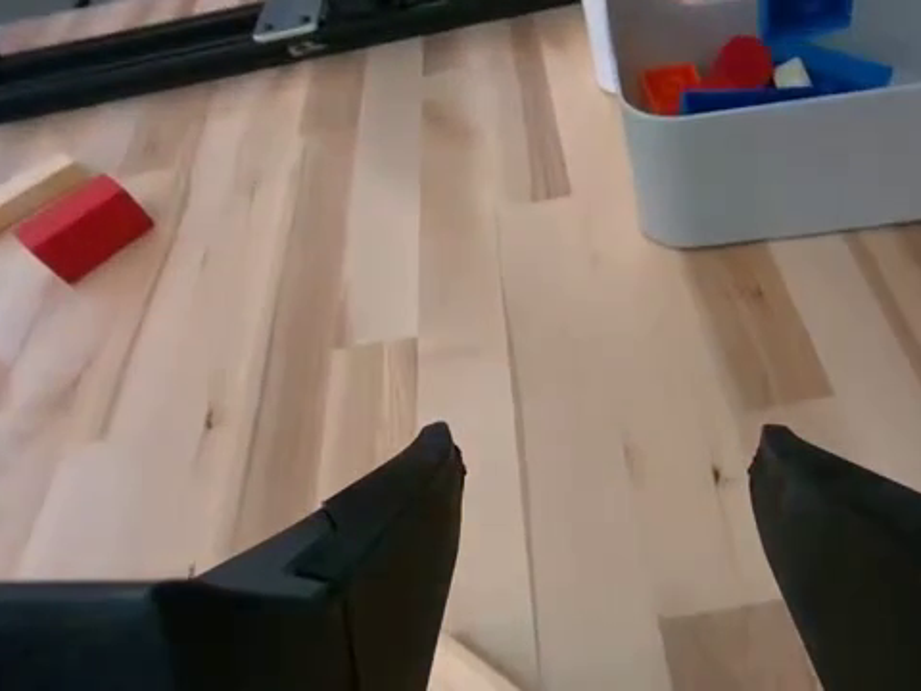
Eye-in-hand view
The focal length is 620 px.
Lining up the fingers on the blue block @ (841, 73) means moving them 14 cm right and 8 cm up.
From the hand's current position, the red wedge-shaped block @ (94, 219) is to the left.
The approach-axis offset between the TCP and the red wedge-shaped block @ (94, 219) is 27 cm.
